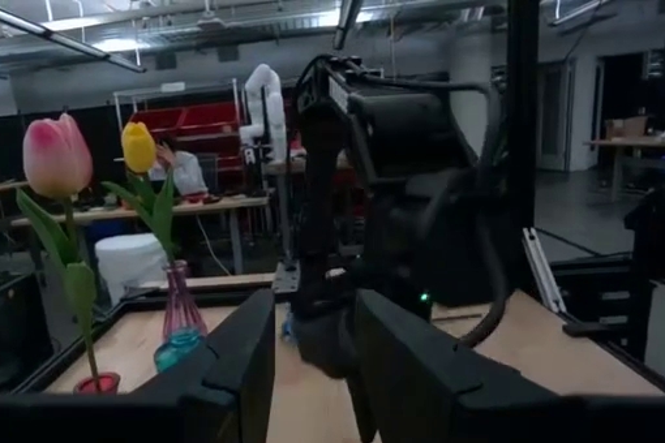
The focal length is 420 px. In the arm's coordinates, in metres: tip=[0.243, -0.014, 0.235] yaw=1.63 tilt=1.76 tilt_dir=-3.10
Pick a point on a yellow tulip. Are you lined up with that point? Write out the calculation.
Yellow tulip: at (137, 138)
Spot straight below the gripper: below the picture
Gap right in the picture ≈ -0.166 m
Gap up in the picture ≈ 0.372 m
Picture right, in the arm's axes = (cos(yaw), sin(yaw)) = (cos(1.63), sin(1.63)) = (-0.059, 0.998)
Picture up, in the arm's axes = (-sin(yaw), cos(yaw)) = (-0.998, -0.059)
Move = gap right × picture right + gap up × picture up = -0.166 × (-0.059, 0.998) + 0.372 × (-0.998, -0.059) = (-0.361, -0.188) m
New position = tip + move = (0.243, -0.014) + (-0.361, -0.188) = (-0.118, -0.202) m
Length of the move = √((-0.361)² + (-0.188)²) = 0.407 m
Lined up (within 0.02 m)? 0.407 ≥ 0.02, so no
